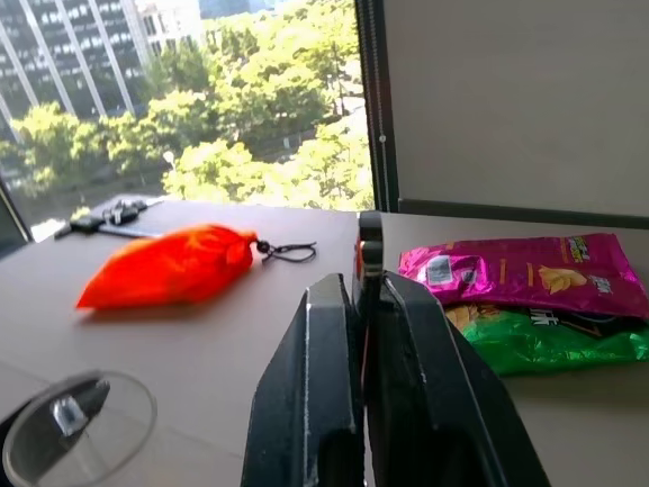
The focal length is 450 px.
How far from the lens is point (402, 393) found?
64mm

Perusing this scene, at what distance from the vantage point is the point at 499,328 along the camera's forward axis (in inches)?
13.25

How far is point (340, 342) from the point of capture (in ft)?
0.221

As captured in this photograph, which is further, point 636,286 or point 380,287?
point 636,286

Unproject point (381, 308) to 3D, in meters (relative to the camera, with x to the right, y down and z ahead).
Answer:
(0.010, 0.011, 0.075)

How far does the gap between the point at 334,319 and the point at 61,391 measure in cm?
25.7

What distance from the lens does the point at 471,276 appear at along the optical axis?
391mm

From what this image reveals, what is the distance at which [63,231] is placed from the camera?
758 millimetres

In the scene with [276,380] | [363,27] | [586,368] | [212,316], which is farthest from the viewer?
[363,27]

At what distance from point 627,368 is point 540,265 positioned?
0.102 metres

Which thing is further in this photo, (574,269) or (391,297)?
(574,269)

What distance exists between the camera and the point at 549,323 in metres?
0.337

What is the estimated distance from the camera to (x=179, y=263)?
502 millimetres

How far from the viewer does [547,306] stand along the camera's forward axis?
344 mm

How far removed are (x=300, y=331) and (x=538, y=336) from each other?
311 mm

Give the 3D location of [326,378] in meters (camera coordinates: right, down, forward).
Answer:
(0.000, 0.019, 0.062)

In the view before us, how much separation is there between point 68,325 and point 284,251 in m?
0.266

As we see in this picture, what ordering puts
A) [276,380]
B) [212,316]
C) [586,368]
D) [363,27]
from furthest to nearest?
[363,27], [212,316], [586,368], [276,380]

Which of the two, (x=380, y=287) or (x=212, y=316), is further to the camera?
(x=212, y=316)

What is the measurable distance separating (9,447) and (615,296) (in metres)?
0.412

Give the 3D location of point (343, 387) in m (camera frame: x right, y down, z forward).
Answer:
(0.003, 0.020, 0.061)

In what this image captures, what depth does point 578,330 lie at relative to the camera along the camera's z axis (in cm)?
33.1

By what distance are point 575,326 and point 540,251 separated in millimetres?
94
